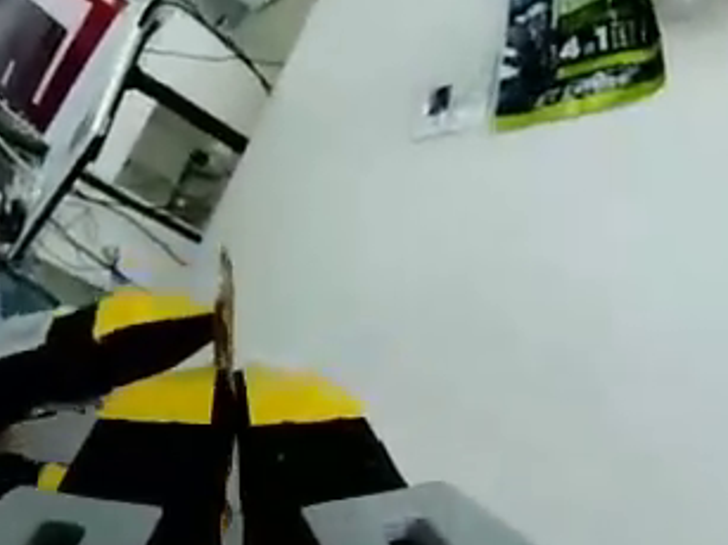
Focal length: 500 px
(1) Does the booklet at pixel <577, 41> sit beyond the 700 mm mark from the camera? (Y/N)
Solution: N
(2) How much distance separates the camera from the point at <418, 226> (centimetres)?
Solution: around 31.2 cm
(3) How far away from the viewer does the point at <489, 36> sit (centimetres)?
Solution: around 33.1 cm
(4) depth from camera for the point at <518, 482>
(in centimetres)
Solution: around 19.7 cm
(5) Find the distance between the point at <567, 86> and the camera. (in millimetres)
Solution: around 260 mm
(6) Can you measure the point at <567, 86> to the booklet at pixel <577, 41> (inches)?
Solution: around 1.3 in
